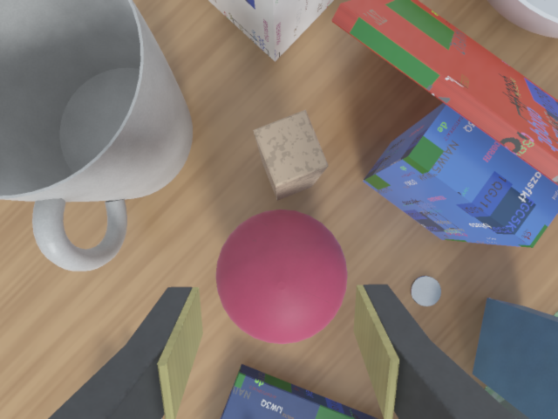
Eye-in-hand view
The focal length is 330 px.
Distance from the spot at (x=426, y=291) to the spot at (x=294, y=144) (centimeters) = 13.2
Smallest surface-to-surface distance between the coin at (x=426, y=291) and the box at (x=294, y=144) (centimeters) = 8.5
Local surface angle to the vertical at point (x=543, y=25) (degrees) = 14
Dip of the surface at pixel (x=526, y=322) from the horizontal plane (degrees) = 90
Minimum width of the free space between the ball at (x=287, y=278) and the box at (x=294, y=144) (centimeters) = 0.7
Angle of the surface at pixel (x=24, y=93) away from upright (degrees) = 5
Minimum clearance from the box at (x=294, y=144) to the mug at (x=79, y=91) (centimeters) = 3.9
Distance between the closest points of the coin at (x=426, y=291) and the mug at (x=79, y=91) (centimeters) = 15.7
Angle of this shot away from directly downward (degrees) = 3
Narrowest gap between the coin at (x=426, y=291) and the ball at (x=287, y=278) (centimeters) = 5.3
